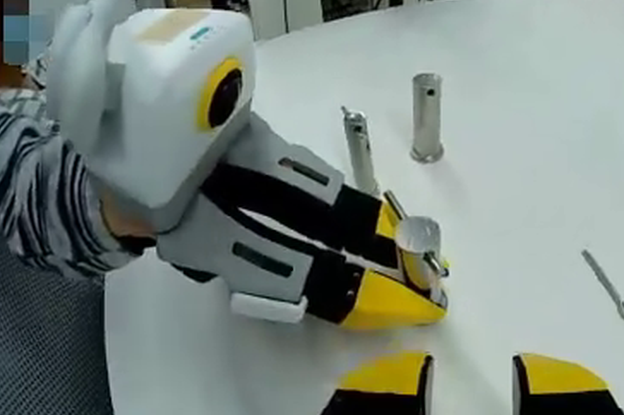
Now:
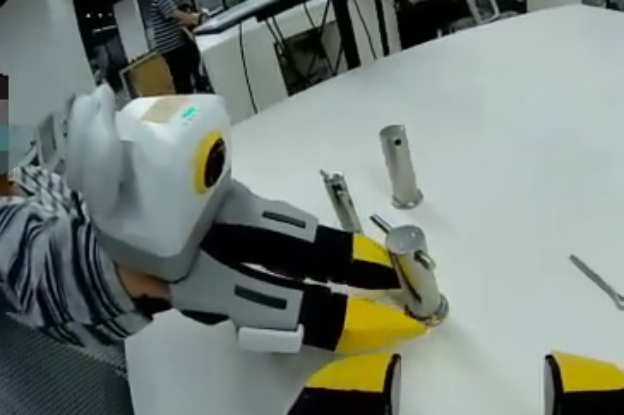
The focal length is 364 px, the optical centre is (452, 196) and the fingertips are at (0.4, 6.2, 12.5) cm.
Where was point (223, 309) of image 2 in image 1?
[217, 268]
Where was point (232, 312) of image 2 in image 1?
[227, 273]
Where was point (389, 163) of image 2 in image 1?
[416, 111]
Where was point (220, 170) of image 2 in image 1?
[232, 105]
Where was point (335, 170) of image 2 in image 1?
[357, 109]
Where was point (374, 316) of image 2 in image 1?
[391, 298]
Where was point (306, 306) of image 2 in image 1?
[313, 275]
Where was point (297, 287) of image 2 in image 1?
[307, 251]
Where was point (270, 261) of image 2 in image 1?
[280, 215]
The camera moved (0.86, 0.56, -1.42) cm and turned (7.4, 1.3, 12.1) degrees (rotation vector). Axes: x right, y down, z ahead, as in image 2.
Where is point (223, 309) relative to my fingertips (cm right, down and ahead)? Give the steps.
Same point in image 1: (217, 268)
Lens distortion: too large to triangulate
Depth by eye: about 13.1 cm
Right of the camera: about -10.1 cm
Down from the camera: about 5.0 cm
Offset = (right, down, depth) - fingertips = (-10.1, 5.0, 13.1) - (0.4, 6.2, 12.5) = (-10.5, -1.2, 0.6) cm
Would the fingertips close on that exact spot? no
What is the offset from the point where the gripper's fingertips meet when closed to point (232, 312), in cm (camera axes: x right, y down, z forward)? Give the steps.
Same point in image 1: (227, 273)
Lens distortion: too large to triangulate
Depth by eye: about 13.2 cm
Right of the camera: about -9.7 cm
Down from the camera: about 5.1 cm
Offset = (right, down, depth) - fingertips = (-9.7, 5.1, 13.2) - (0.4, 6.2, 12.5) = (-10.1, -1.1, 0.7) cm
Would the fingertips close on that exact spot? no
